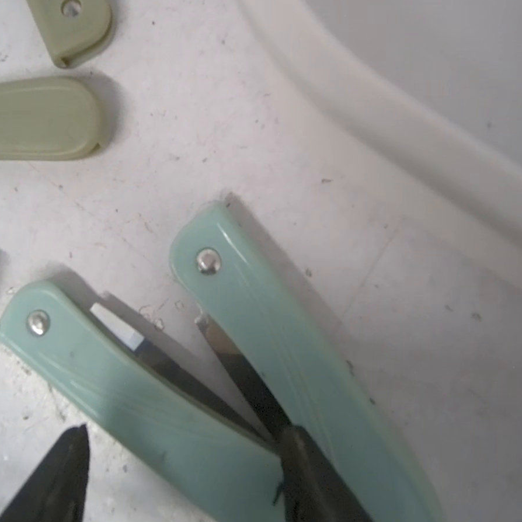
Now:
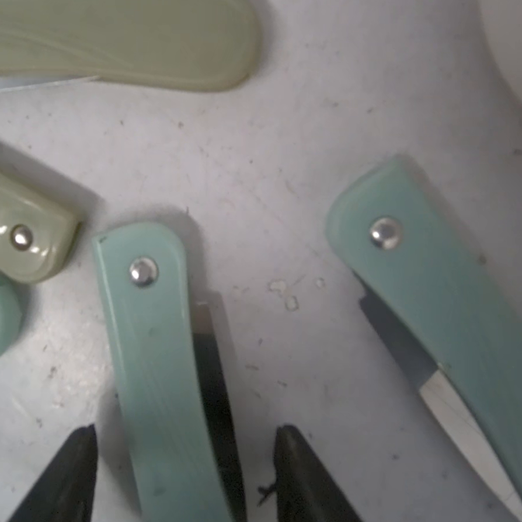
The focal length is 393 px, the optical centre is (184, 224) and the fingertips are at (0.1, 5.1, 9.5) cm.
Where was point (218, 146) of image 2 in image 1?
[91, 200]
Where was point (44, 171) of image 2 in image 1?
out of view
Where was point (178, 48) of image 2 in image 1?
[44, 130]
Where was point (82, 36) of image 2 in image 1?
out of view
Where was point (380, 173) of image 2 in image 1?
[204, 212]
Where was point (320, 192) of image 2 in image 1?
[172, 229]
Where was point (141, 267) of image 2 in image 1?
[36, 318]
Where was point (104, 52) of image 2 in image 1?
out of view
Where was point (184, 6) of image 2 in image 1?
[44, 99]
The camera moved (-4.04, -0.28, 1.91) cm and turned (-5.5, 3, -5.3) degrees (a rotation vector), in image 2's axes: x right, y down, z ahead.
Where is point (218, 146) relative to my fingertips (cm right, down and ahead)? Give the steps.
Match in image 1: (91, 200)
Lens distortion: small
With the camera's turn undone = (91, 200) rotated by (5.5, -3, 5.3) degrees = (72, 152)
Shift in x = 72 − 218 = -146 px
Pixels from centre = 72 − 184 = -112 px
Depth = (focal length × move right − pixels from centre × move ahead) / shift = (393 × (-4.04) − (-112) × 1.91) / (-146) = (-1587.72 − (-213.92)) / (-146) = -1373.8 / (-146) = 9.4 cm
Right of the camera = (x − centre x) × depth / focal length = (218 − 184) × 9.4 / 393 = 0.8 cm
Down from the camera = (y − centre y) × depth / focal length = (146 − 224) × 9.4 / 393 = -1.9 cm
From the fingertips = (right, down, depth) − fingertips = (0.8, -1.9, 9.4) − (0.1, 5.1, 9.5) = (0.7, -7.0, -0.1) cm
Between the fingers? no
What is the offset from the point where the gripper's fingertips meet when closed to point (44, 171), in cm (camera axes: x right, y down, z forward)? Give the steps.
Match in image 1: out of view, so can't triangulate
Depth ≈ 9.8 cm
Right of the camera = (x − centre x) × depth / focal length = (44 − 184) × 9.8 / 393 = -3.5 cm
Down from the camera = (y − centre y) × depth / focal length = (171 − 224) × 9.8 / 393 = -1.3 cm
From the fingertips = (right, down, depth) − fingertips = (-3.5, -1.3, 9.8) − (0.1, 5.1, 9.5) = (-3.6, -6.4, 0.3) cm
Between the fingers? no
